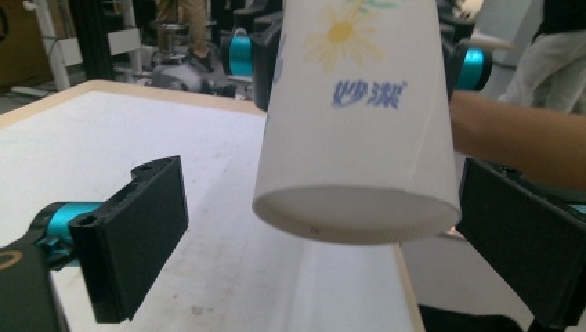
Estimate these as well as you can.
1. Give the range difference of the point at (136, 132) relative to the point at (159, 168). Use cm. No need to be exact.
approx. 35 cm
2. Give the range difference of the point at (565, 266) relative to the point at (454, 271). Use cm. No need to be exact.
approx. -113 cm
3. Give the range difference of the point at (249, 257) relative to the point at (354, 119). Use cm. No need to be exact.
approx. 19 cm
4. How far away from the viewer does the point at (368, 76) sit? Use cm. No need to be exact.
approx. 8 cm
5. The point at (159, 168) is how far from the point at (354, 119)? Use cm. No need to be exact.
approx. 5 cm
